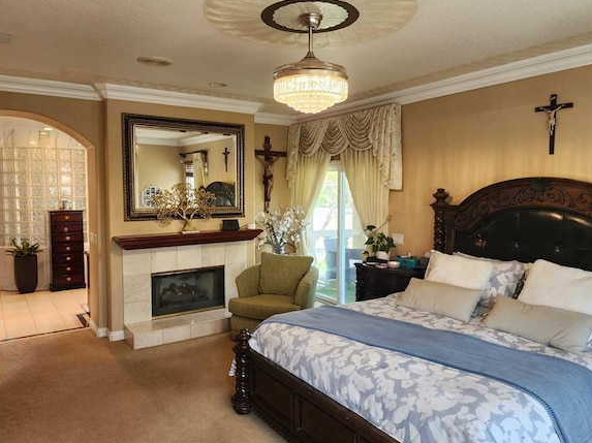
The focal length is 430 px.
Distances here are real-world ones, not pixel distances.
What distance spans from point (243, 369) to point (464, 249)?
2.21m

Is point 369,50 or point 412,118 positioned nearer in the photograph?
point 369,50

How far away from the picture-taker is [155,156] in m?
4.65

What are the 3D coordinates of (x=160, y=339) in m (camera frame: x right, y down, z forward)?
(-1.39, 1.21, 4.41)

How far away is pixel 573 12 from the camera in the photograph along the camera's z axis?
8.28ft

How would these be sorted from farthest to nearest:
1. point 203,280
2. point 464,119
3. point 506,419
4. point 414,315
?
point 203,280, point 464,119, point 414,315, point 506,419

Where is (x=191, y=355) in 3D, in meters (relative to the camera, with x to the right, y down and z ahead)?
(-1.01, 1.29, 4.14)

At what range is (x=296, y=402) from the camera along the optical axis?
262 cm

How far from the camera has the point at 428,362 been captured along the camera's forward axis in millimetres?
2255

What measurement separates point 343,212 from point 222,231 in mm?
1642

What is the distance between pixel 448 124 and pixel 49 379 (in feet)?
13.9

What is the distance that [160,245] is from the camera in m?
4.53

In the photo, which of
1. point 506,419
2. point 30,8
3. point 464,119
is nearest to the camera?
point 506,419

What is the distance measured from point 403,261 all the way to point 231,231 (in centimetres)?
199

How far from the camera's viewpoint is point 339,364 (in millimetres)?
2366

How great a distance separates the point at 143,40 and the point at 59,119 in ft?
6.05

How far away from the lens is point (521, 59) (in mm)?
3407

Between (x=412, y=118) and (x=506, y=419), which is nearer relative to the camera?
(x=506, y=419)

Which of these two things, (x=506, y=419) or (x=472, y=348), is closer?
(x=506, y=419)

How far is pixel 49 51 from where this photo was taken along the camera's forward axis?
3169mm

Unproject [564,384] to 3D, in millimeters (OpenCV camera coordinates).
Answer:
(1263, 767, 2054)

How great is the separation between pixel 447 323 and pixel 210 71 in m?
2.84

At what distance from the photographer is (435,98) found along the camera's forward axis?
423 centimetres
